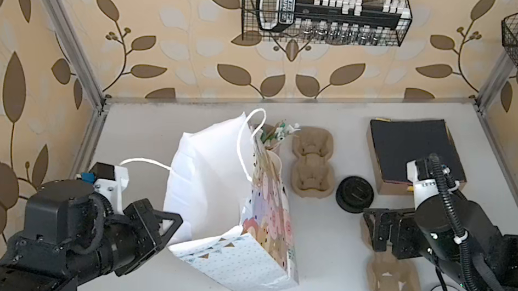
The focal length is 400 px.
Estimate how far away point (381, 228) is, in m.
0.58
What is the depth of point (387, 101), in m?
1.26
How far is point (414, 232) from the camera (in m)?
0.57
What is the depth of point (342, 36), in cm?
89.8
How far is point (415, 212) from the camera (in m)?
0.49
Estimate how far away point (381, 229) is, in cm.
58.5
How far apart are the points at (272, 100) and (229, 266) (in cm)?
72.7
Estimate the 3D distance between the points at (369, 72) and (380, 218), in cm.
69.4
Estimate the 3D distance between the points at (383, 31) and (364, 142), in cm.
34.3
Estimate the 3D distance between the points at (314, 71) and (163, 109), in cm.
46.7
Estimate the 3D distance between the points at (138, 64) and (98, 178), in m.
0.70
